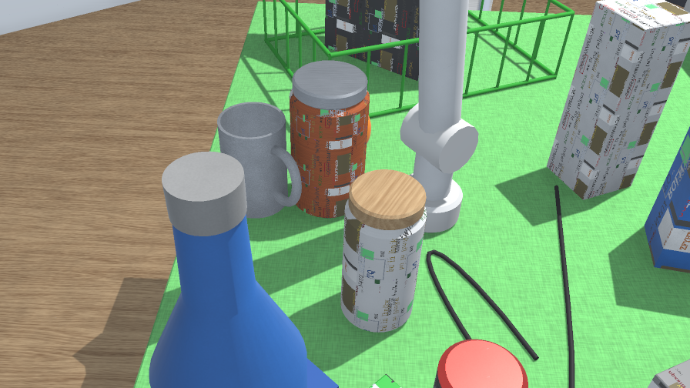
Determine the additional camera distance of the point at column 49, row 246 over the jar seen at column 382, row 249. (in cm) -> 122.0 cm
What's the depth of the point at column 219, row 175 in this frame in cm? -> 23.3 cm
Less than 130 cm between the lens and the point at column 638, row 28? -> yes
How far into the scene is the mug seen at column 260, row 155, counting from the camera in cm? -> 61.2 cm
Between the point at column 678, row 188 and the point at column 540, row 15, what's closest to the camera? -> the point at column 678, row 188
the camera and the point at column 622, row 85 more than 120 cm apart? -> no
